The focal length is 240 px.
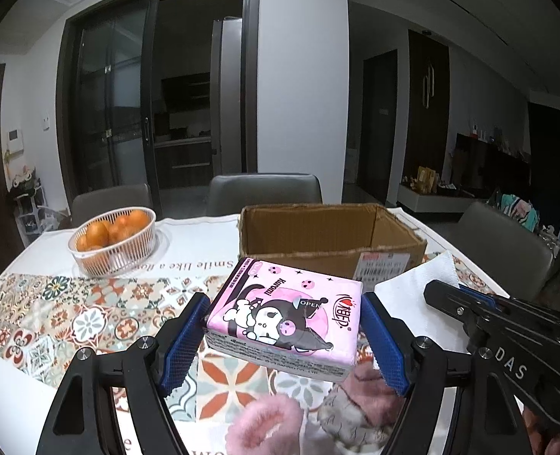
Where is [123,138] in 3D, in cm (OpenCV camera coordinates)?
(-110.1, -63.3, 130.3)

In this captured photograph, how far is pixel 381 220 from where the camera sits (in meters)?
0.37

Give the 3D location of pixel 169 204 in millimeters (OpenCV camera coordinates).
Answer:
(-1347, -280, 2641)

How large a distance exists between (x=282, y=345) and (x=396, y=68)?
3110 millimetres

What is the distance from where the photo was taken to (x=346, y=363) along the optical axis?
83 mm

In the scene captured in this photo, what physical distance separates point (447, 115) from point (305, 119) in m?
2.10

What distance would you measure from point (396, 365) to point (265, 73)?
1484 millimetres

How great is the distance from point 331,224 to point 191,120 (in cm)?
346.7

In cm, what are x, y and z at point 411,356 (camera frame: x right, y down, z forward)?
(4.5, 4.4, 6.3)

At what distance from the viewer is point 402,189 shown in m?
2.37

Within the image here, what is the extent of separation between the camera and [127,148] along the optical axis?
4.412 feet

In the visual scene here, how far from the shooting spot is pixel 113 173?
4.565 ft

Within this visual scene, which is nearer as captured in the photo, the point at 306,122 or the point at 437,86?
the point at 306,122

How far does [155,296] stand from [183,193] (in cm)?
289.4

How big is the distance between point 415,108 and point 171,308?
2.77 meters

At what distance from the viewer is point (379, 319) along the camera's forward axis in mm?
87

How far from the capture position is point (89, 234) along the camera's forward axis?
42.4 centimetres

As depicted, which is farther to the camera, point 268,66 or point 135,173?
point 135,173

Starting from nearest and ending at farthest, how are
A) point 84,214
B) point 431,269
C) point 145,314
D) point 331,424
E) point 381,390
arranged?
1. point 431,269
2. point 331,424
3. point 381,390
4. point 145,314
5. point 84,214

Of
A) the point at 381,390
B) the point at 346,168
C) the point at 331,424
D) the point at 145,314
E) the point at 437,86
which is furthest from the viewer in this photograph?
the point at 346,168

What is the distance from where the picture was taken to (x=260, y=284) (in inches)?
4.36

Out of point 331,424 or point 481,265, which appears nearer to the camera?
point 331,424

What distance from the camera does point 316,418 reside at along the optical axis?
19.8cm
